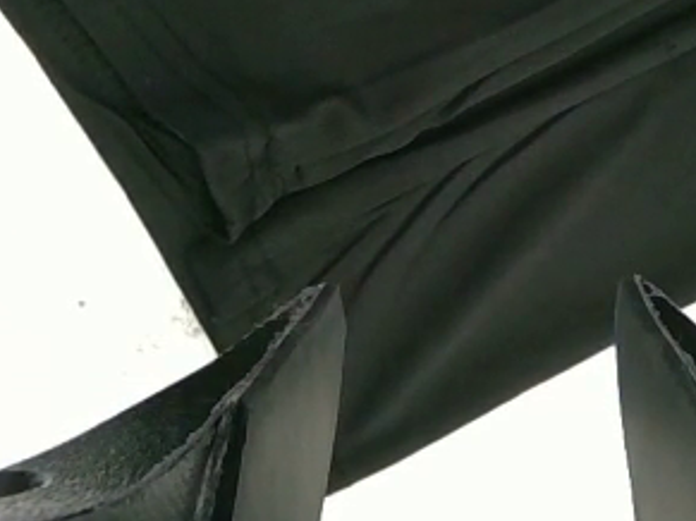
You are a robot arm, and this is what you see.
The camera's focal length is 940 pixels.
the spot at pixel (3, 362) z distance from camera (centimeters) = 27.1
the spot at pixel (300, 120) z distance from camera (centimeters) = 24.6
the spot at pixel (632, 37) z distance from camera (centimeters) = 25.5
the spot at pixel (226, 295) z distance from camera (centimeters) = 26.8
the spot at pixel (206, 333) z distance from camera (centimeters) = 27.6
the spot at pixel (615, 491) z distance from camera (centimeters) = 34.7
